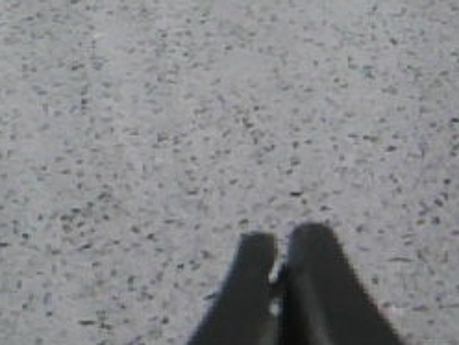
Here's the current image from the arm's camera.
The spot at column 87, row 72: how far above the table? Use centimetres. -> 0.0 cm
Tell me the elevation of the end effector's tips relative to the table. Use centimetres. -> 6.6 cm
